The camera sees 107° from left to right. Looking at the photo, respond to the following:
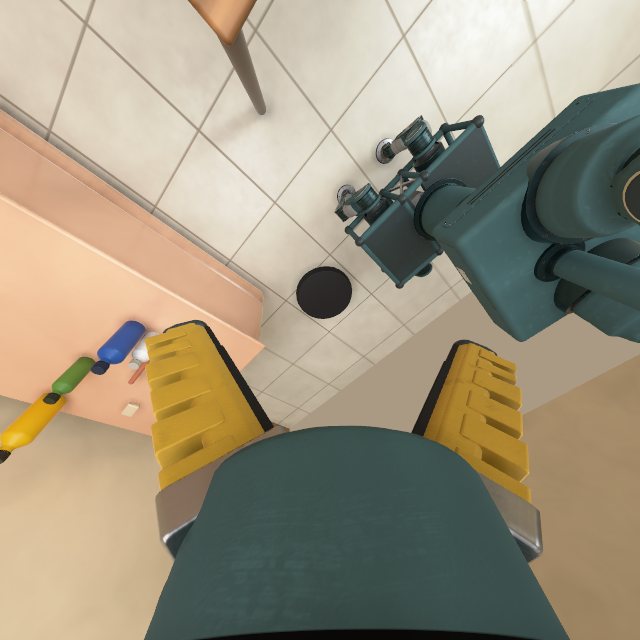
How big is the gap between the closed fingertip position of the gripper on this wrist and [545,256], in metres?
0.55

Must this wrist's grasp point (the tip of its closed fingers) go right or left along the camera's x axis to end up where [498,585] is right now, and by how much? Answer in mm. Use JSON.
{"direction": "right", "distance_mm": 17}

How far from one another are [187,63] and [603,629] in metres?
4.38

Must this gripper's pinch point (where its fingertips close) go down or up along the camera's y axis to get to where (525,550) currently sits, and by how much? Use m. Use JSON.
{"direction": "down", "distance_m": 0.026}

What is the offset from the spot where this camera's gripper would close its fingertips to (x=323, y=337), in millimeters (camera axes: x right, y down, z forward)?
(20, 110, 1585)

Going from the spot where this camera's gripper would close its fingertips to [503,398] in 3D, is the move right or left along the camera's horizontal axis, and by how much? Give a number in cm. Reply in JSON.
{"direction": "right", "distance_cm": 5.6}

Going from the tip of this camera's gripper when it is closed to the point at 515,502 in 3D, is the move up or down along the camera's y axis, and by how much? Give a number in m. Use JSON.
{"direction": "down", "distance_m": 0.020}

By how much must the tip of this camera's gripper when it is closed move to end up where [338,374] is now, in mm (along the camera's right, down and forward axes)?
(150, 439, 1832)

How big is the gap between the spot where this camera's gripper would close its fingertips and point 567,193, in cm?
43.0

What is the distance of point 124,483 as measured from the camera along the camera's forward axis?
1220 mm

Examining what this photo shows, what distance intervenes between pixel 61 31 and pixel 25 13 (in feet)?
0.30

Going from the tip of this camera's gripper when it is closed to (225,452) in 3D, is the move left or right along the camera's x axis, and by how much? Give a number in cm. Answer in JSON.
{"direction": "left", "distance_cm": 2.7}

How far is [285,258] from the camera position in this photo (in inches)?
52.57

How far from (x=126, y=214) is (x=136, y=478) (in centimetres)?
134.9

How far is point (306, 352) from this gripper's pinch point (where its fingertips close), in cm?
166.5

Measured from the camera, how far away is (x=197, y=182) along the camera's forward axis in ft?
3.54

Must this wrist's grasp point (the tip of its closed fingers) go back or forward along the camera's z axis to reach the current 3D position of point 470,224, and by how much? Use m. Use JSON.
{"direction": "forward", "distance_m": 0.293}

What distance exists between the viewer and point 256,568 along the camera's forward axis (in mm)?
29

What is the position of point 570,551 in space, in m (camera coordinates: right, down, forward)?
(2.228, 2.059, 2.070)

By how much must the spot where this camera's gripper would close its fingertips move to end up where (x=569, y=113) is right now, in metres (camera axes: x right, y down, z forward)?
(0.402, -0.355, 0.263)
